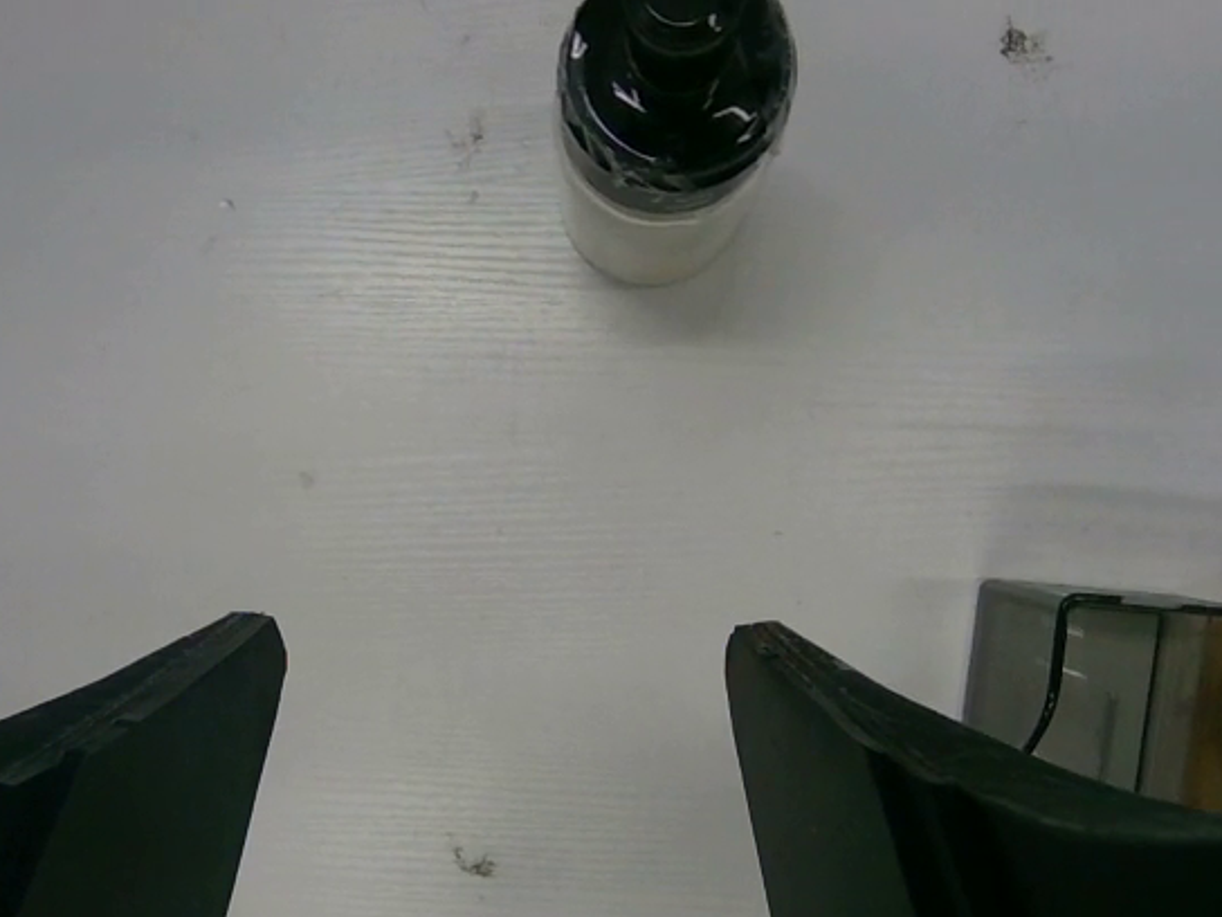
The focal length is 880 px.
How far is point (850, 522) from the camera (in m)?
0.32
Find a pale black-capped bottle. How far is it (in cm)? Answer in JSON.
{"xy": [672, 70], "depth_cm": 19.0}
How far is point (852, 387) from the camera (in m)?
0.31
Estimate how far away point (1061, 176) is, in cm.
30.4
